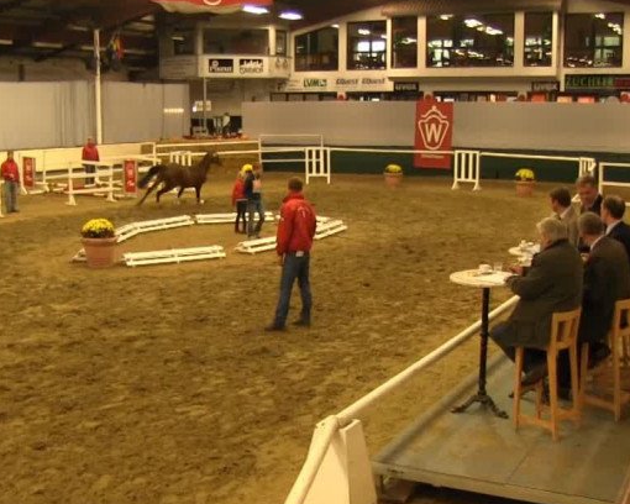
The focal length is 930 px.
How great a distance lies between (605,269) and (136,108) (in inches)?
1067

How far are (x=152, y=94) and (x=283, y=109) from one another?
18.6 ft

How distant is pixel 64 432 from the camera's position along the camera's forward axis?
21.4 feet

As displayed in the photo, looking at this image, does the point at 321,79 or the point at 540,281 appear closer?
the point at 540,281

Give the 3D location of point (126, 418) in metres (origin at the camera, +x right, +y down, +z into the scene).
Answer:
(-1.39, 1.22, 6.83)

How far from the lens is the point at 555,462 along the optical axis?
17.8ft

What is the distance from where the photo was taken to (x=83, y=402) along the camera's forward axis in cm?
721

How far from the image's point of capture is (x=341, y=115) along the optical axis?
28545mm

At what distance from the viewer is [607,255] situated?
6.23 metres

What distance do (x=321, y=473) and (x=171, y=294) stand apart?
645cm

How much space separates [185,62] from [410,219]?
65.7 feet

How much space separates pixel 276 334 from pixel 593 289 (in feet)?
12.8

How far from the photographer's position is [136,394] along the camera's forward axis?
24.3 ft

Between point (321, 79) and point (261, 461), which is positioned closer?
point (261, 461)

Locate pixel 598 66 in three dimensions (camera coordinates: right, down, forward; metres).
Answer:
(9.82, -6.44, 31.98)

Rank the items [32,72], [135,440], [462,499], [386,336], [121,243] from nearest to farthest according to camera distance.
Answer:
[462,499] < [135,440] < [386,336] < [121,243] < [32,72]

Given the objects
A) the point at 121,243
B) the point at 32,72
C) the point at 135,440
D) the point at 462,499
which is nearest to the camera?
the point at 462,499

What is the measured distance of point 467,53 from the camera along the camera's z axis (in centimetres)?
3383

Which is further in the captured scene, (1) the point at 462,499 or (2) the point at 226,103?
(2) the point at 226,103

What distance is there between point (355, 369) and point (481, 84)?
89.5 ft

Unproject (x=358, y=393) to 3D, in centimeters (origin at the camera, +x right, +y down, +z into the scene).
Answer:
(35, 112, 735)

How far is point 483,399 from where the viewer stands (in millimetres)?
6371

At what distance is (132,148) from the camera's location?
95.7 ft
